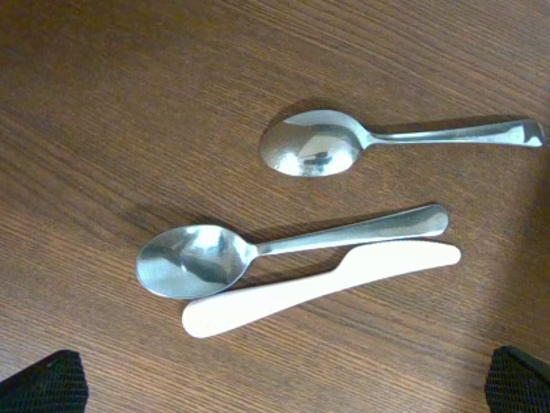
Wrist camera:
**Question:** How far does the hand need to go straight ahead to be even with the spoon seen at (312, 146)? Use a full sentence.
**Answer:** Along where the gripper points, the separation between its tips and the spoon seen at (312, 146) is 18.8 centimeters.

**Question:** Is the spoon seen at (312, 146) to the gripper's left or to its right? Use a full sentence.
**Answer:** In this image, the spoon seen at (312, 146) sits on the gripper's right.

